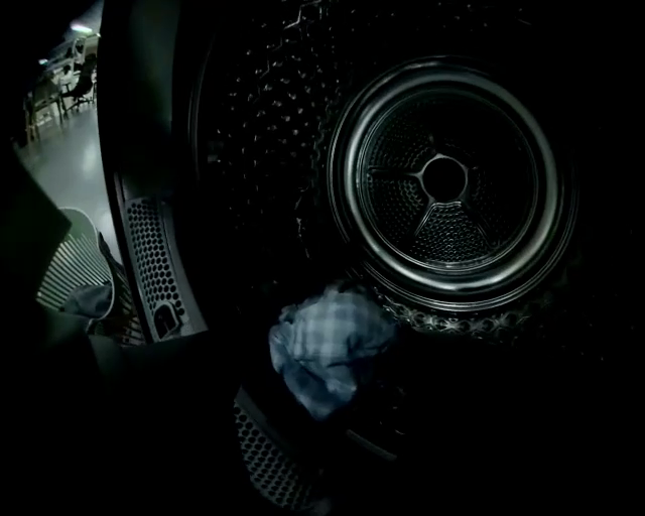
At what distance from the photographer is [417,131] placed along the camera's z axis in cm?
24.0

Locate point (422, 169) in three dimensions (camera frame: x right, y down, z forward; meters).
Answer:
(0.216, -0.182, 0.268)

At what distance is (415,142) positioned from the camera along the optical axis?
0.25 meters

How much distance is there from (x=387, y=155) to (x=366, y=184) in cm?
8.7

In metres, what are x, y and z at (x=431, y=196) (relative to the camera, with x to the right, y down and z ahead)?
(0.236, -0.126, 0.275)

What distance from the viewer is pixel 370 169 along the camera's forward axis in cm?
33.8

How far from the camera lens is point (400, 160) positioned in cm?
28.9

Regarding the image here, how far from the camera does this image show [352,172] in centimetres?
35.8

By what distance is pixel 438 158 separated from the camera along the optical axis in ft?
0.77

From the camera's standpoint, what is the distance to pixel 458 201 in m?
0.24

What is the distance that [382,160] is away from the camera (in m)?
0.31

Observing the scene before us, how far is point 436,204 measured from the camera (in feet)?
0.89

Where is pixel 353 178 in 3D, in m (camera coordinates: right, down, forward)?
(0.079, -0.194, 0.363)
